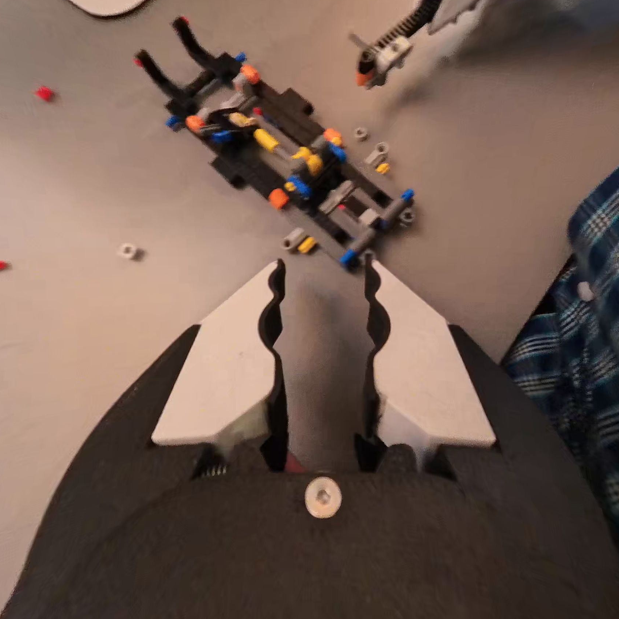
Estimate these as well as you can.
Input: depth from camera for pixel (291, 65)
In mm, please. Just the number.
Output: 198
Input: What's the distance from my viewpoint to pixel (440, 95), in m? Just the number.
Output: 0.182
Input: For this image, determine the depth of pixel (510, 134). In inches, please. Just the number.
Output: 6.8
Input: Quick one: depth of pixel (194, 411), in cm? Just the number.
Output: 7.0
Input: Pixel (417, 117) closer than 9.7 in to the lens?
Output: yes
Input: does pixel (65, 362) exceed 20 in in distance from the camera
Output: no
